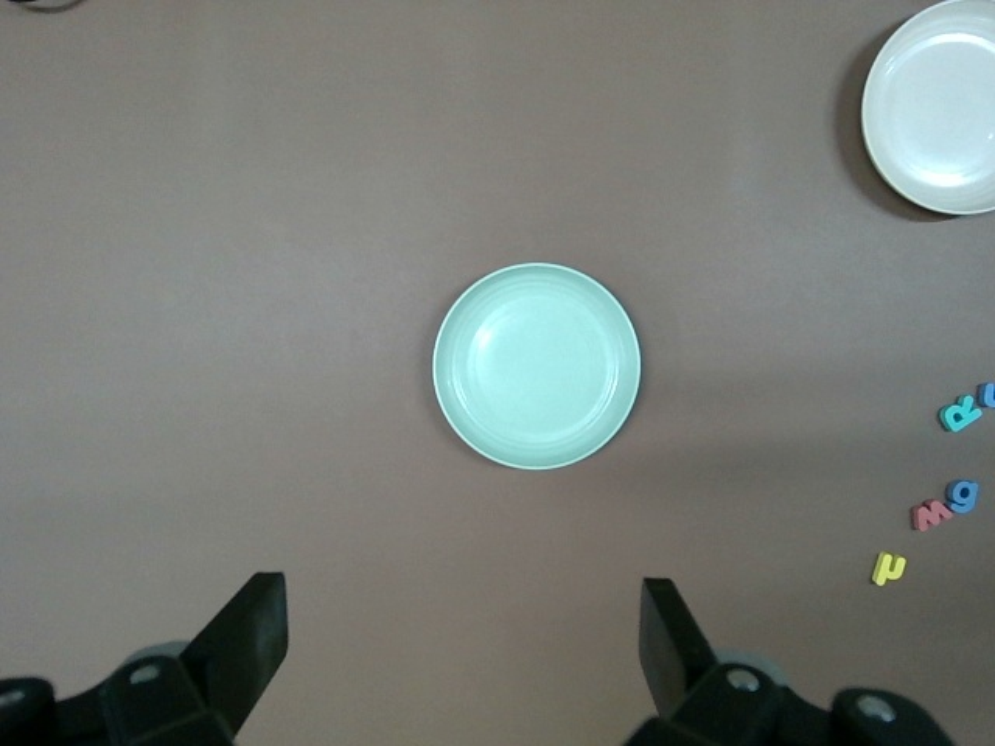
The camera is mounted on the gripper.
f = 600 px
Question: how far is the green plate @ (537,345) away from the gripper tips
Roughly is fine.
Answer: Approximately 0.45m.

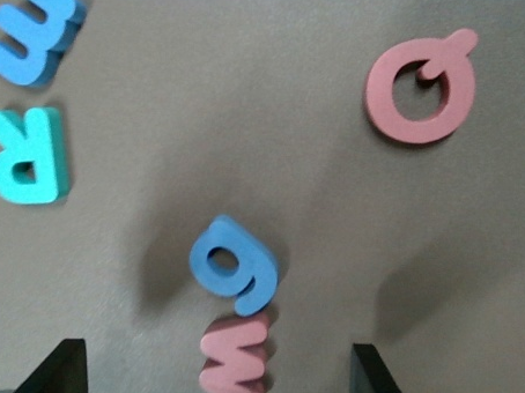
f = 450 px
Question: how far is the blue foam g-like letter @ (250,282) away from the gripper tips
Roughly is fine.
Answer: Approximately 0.03m.

